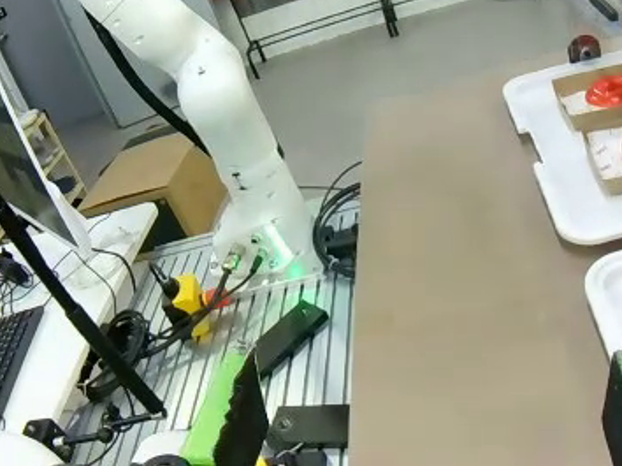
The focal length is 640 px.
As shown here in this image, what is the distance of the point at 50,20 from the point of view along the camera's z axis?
3904 millimetres

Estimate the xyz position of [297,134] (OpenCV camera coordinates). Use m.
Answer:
(-0.071, -0.493, 3.203)

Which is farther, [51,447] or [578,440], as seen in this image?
[51,447]

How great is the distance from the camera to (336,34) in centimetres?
424.2

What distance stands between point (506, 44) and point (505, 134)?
2543 mm

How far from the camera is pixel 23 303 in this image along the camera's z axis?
3.984 ft

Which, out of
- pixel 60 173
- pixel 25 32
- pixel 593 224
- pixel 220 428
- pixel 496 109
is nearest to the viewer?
pixel 220 428

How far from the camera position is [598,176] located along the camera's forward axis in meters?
0.74

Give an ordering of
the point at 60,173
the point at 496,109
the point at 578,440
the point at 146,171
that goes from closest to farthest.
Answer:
the point at 578,440, the point at 496,109, the point at 146,171, the point at 60,173

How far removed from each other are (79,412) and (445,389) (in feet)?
2.16

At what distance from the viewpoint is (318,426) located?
79.7 centimetres

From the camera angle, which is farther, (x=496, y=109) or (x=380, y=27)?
(x=380, y=27)

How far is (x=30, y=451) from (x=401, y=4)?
4148 millimetres

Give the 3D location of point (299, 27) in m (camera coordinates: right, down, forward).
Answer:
(-0.099, -1.398, 4.226)

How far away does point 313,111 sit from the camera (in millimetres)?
3360

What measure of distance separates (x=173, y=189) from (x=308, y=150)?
2.416 feet

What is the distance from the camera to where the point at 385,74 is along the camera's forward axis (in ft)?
11.24

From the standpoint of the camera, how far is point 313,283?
1.05 meters

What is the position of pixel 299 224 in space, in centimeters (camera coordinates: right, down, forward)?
(-2.0, -1.4, 108.6)

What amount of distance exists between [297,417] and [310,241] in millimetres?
357

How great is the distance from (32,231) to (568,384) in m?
1.24

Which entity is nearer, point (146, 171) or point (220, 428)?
point (220, 428)

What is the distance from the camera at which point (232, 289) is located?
1.07 meters
